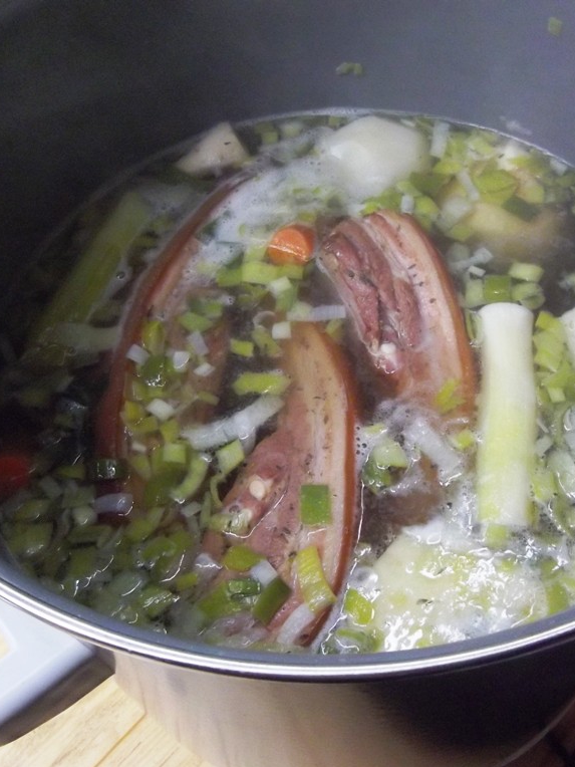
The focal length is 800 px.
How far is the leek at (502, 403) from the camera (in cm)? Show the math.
Edges: (508, 303), (505, 528)
True span ~ 8.8 cm
Span in the image = sqrt((508 - 505)**2 + (528 - 303)**2) = 225 px
Distance = focal length * true span / span in the image = 800 * 8.8 / 225 = 31.3 cm
